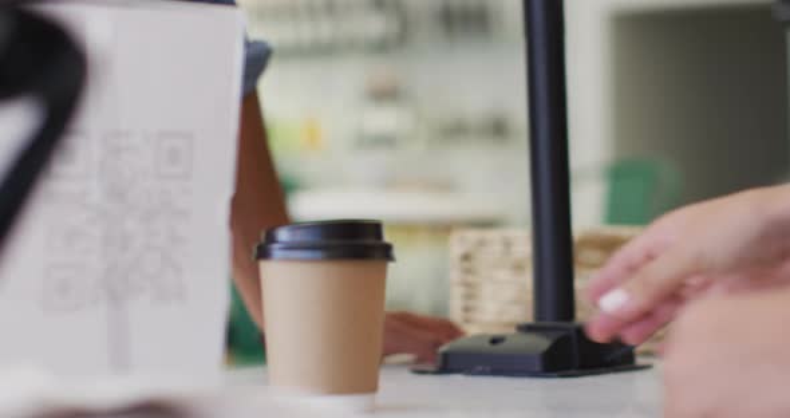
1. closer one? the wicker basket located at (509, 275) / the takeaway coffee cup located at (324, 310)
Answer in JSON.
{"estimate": "takeaway coffee cup"}
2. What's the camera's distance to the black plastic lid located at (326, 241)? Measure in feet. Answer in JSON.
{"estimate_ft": 4.1}
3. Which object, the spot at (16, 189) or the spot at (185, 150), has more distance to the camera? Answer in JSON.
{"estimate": "spot at (185, 150)"}
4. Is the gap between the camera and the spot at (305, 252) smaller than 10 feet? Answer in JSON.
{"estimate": true}
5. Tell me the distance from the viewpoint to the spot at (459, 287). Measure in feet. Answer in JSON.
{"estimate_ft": 6.3}
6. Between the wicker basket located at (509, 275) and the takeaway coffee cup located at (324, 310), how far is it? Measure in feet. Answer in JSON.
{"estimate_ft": 2.1}
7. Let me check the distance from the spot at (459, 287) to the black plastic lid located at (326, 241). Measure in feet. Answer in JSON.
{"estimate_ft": 2.2}
